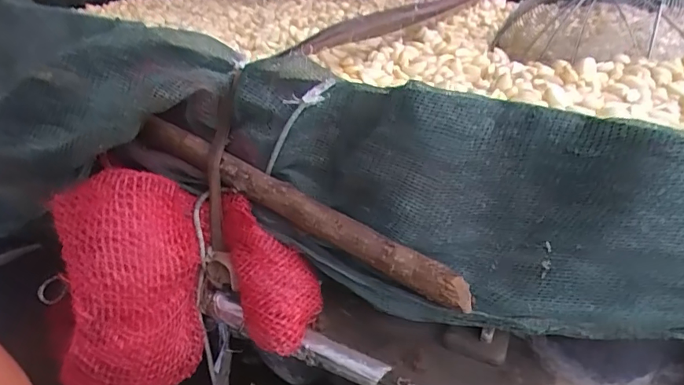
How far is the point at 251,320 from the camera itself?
342mm

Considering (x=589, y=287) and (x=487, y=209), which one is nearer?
(x=589, y=287)

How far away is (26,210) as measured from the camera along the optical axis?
0.39 meters

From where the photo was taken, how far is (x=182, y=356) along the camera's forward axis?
359 mm

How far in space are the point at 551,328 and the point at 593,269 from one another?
46 millimetres

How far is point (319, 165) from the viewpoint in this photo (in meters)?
0.38

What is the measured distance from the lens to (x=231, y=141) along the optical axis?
38.2cm

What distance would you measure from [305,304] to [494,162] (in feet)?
0.54

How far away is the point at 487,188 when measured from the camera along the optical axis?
12.43 inches

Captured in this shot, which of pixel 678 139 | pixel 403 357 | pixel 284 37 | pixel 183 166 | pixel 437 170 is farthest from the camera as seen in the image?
pixel 284 37

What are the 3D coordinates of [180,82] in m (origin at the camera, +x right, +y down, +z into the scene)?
(-0.122, -0.083, 0.358)

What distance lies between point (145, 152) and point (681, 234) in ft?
1.25

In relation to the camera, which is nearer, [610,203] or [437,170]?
[610,203]

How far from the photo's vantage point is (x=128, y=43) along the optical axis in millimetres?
374

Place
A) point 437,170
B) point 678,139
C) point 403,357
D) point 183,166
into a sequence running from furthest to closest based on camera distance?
point 183,166, point 403,357, point 437,170, point 678,139

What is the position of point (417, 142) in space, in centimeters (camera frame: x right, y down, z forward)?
(4.9, -3.2, 30.7)

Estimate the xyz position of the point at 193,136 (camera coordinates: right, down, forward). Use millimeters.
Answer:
(-121, -46, 388)

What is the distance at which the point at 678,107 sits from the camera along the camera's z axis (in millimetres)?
489

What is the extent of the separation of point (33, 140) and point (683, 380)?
0.50 meters

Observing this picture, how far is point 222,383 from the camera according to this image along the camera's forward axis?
1.290 ft

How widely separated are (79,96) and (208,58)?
0.10 m

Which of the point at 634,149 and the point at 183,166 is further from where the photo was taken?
the point at 183,166

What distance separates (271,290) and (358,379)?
91mm
